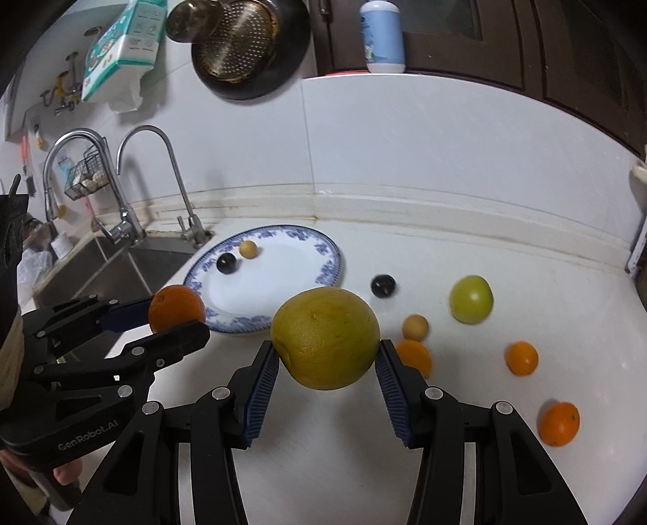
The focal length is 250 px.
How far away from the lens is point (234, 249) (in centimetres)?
38.3

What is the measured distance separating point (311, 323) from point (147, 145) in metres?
0.664

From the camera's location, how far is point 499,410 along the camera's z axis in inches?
2.24

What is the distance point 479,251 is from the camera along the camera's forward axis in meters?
0.329

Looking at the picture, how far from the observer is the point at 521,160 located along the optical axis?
276 millimetres

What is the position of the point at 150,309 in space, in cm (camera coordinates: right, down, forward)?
(-10.5, 2.7, 12.5)

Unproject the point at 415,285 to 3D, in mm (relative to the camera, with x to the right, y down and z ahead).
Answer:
(111, 27, 289)

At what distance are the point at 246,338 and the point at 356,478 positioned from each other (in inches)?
6.94

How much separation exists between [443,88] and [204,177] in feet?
1.602

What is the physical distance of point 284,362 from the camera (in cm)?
10.3

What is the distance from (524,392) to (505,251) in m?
0.241

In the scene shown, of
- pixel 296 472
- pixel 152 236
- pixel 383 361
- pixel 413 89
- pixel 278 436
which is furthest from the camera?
pixel 152 236

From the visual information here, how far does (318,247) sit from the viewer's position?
35.4 centimetres

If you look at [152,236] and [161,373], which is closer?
[161,373]

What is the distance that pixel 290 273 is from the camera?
32.5cm

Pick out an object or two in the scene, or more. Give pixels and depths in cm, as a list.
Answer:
- yellow-green pomelo (325, 349): 9.4 cm

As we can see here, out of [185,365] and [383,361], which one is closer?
[383,361]

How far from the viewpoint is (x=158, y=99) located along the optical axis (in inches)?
15.05
